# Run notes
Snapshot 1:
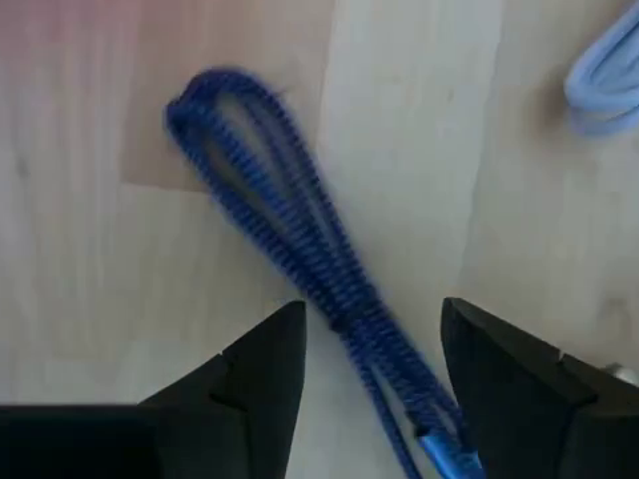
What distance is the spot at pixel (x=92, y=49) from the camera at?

Estimated at 109 millimeters.

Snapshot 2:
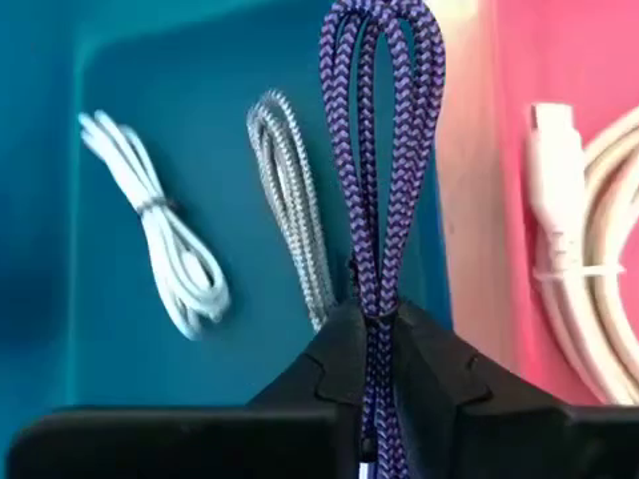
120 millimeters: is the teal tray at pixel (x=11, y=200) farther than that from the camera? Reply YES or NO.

YES.

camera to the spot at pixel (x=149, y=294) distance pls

Maybe 198 millimeters.

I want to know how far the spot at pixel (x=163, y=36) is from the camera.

About 220 millimeters from the camera.

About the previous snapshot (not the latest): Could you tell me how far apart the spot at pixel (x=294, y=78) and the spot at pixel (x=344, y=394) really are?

About 89 millimeters.

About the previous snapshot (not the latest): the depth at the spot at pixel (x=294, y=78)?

115 millimeters or so.

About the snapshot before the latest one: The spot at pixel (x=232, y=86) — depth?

111 millimeters.

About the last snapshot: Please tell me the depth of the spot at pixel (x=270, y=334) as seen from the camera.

It's roughly 178 millimeters from the lens.

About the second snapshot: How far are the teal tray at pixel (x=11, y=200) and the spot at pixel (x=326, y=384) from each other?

approx 192 millimeters

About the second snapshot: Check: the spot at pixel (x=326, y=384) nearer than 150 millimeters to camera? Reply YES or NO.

YES.

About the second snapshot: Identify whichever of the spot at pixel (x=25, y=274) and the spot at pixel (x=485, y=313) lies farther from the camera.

Probably the spot at pixel (x=25, y=274).

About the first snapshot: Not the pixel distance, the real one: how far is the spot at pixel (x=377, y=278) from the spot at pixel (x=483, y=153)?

Around 47 millimeters.

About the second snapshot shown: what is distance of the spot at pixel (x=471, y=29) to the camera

About 173 millimeters from the camera.

